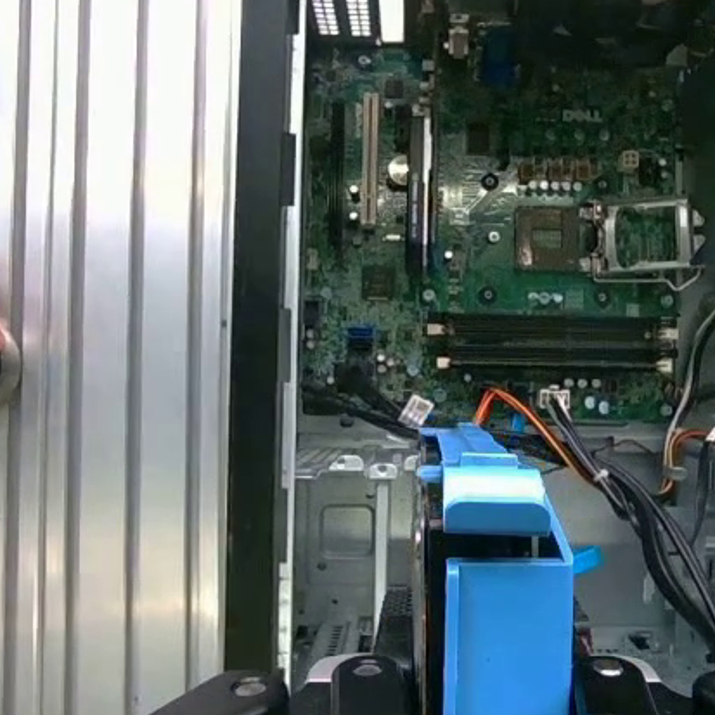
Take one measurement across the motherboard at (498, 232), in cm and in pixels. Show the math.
True size ~ 20.5 cm
Edge pixels: (492, 383), (506, 71)
Size in pixels = sqrt((506 - 492)**2 + (383 - 71)**2) = 312 px
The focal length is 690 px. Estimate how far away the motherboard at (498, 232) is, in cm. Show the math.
Distance from the camera = focal length * true size / size in pixels = 690 * 20.5 / 312 = 45.3 cm
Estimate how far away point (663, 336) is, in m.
0.43
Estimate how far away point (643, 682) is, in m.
0.11
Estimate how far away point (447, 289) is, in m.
0.45
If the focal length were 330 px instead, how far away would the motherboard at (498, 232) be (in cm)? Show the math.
Distance from the camera = focal length * true size / size in pixels = 330 * 20.5 / 312 = 21.7 cm
